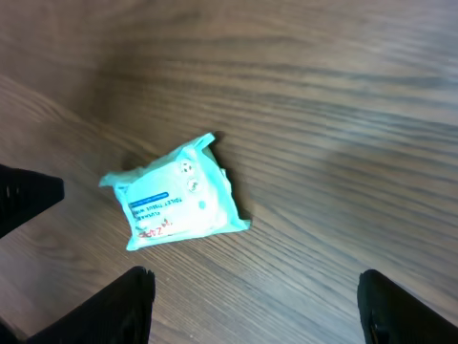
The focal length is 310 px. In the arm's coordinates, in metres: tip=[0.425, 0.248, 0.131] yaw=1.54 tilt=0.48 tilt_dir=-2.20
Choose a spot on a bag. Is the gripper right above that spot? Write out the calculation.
Bag: pixel (173, 194)
Spot straight below the gripper: (338, 192)
Gap right in the picture ≈ -0.120 m
Gap up in the picture ≈ -0.008 m
Picture right, in the arm's axes = (cos(yaw), sin(yaw)) = (cos(1.54), sin(1.54)) = (0.031, 1.000)
Picture up, in the arm's axes = (-sin(yaw), cos(yaw)) = (-1.000, 0.031)
Move = gap right * picture right + gap up * picture up = -0.120 * (0.031, 1.000) + (-0.008) * (-1.000, 0.031) = (0.004, -0.120) m
Goal = tip + move = (0.425, 0.248) + (0.004, -0.120) = (0.429, 0.128) m
Length of the move = sqrt(0.004^2 + (-0.120)^2) = 0.120 m
Lined up (within 0.02 m)? 0.120 >= 0.02, so no
